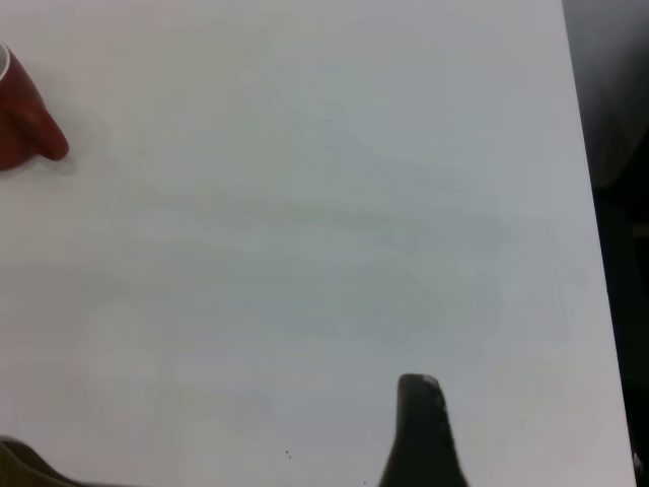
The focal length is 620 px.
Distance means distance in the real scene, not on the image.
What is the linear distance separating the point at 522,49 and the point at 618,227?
345mm

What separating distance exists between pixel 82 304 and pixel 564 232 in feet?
1.348

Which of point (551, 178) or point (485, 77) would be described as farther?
point (485, 77)

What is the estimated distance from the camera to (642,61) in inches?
39.58

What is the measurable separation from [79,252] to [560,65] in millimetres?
507

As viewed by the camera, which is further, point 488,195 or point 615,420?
point 488,195

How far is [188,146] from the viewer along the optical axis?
22.49 inches

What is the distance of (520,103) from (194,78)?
0.325m

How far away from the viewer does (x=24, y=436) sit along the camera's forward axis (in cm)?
44.0

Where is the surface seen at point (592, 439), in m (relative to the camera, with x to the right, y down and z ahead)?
(0.202, 0.141, 0.460)

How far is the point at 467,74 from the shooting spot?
24.97 inches

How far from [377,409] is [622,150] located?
3.126 feet

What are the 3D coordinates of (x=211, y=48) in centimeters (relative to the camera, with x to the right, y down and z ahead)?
(-11.0, -20.5, 63.3)

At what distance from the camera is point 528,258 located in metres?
0.533

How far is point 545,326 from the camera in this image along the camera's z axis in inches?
19.79

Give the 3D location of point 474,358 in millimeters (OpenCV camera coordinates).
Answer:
(122, 86, 486)

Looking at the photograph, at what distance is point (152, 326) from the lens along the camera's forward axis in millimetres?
485

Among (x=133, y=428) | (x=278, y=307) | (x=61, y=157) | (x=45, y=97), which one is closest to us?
(x=133, y=428)

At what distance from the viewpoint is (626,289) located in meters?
0.812

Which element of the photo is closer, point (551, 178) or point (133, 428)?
point (133, 428)

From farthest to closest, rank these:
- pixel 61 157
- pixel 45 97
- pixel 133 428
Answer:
pixel 45 97 → pixel 61 157 → pixel 133 428

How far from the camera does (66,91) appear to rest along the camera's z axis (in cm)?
59.4

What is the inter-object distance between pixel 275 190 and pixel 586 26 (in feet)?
2.209
